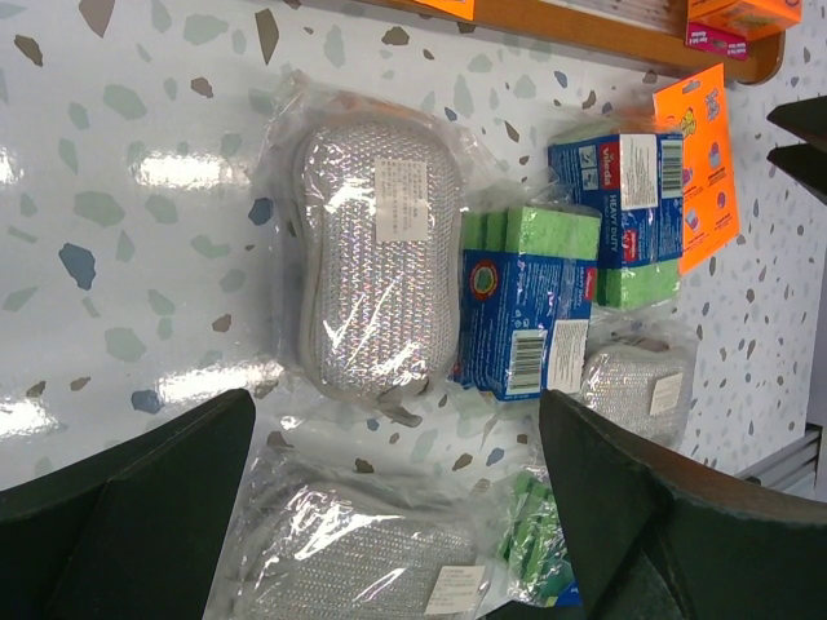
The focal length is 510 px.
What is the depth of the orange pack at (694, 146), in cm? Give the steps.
Real span: about 14.9 cm
Endpoints: (688, 79), (706, 257)
Apparent span = sqrt((706 - 688)^2 + (257 - 79)^2) = 179 px
Depth = focal length * real span / apparent span = 510 * 14.9 / 179 = 42.5 cm
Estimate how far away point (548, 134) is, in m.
0.376
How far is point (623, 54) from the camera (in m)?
0.385
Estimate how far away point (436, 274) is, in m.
0.269
